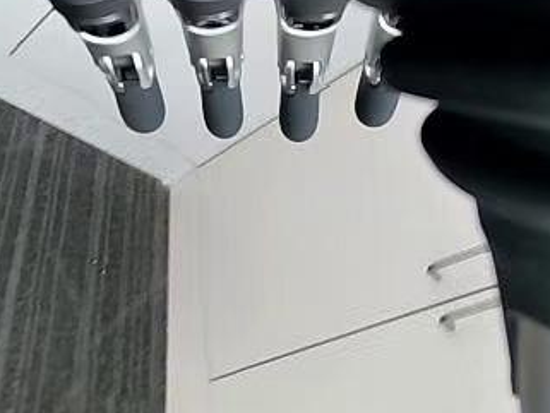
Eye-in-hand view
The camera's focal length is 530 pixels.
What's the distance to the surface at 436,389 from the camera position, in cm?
about 56 centimeters
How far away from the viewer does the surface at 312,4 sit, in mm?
about 114 millimeters
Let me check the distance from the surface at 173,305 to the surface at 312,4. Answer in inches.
about 33 inches
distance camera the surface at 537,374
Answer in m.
about 0.07 meters
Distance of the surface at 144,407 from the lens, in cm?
about 76 centimeters
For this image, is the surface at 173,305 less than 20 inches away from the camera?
no
